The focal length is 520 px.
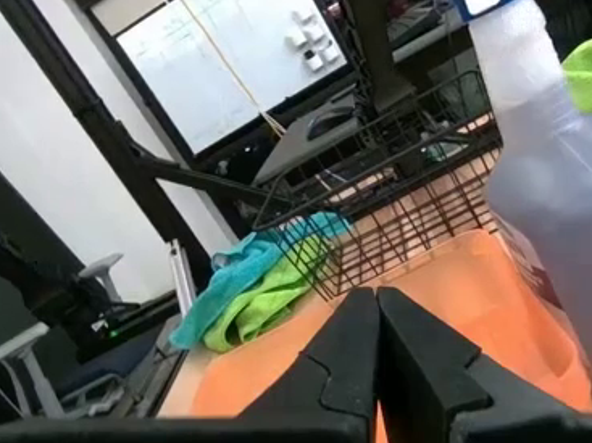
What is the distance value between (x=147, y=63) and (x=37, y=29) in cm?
314.0

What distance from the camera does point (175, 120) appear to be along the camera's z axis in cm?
381.4

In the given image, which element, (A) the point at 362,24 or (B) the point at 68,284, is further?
(B) the point at 68,284

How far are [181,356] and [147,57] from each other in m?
3.33

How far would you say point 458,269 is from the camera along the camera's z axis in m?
0.40

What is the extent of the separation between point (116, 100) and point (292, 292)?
3.33 meters

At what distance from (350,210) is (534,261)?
529 mm

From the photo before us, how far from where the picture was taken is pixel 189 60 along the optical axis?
365.3 cm

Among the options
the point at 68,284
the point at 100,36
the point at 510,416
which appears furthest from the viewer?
the point at 100,36

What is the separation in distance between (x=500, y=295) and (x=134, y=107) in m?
3.61

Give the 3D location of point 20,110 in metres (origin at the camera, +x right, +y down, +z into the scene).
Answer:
(-1.421, -0.576, 2.801)

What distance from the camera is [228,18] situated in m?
3.56

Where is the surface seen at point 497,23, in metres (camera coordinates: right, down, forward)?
(0.092, -0.091, 0.233)

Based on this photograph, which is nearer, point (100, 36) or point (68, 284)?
point (68, 284)

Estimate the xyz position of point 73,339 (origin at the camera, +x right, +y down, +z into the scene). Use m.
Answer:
(-0.382, 0.203, 0.929)

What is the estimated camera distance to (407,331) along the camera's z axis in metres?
0.08

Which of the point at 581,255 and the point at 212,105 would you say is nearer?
the point at 581,255

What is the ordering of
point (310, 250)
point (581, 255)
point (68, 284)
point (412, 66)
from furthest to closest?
point (412, 66)
point (68, 284)
point (310, 250)
point (581, 255)

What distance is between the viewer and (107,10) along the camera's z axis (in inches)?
138.79

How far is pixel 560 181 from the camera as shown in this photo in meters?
0.24

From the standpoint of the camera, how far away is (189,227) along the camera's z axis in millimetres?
832

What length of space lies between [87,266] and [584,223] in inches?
115.16

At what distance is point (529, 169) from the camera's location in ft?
0.84
